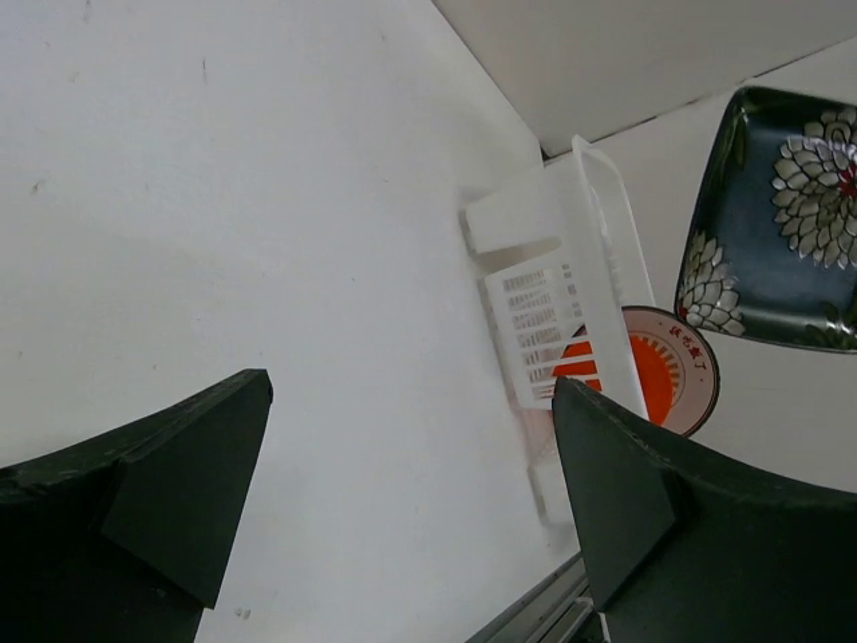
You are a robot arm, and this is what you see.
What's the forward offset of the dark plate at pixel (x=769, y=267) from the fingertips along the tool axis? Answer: 0.230 m.
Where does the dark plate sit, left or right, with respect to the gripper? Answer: Right.
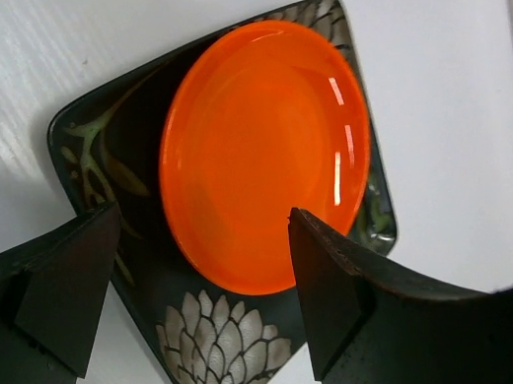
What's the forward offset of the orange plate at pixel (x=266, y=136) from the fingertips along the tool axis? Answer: 0.073 m.
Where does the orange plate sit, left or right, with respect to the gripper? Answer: Right.
